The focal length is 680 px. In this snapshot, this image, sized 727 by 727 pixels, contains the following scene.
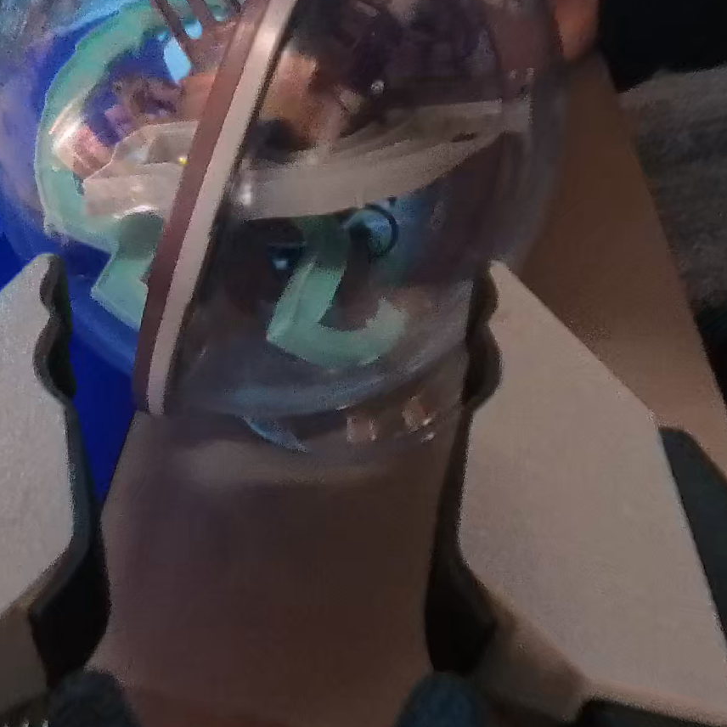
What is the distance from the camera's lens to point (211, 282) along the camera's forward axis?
11.9 centimetres

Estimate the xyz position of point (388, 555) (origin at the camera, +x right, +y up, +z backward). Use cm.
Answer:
(0.5, -5.6, -20.9)

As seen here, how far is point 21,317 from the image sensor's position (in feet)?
0.335

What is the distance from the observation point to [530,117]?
0.149 m

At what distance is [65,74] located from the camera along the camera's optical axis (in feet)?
0.412

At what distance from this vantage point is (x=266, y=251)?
0.124 metres

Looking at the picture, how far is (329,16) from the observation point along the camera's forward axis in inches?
4.65

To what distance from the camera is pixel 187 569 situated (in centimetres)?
22.4

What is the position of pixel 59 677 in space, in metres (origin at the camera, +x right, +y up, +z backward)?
(-0.033, -0.033, -0.071)

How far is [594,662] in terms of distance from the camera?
0.223 feet

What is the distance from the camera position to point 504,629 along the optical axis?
0.070 meters

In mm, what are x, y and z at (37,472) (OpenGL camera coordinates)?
(-39, -13, -78)
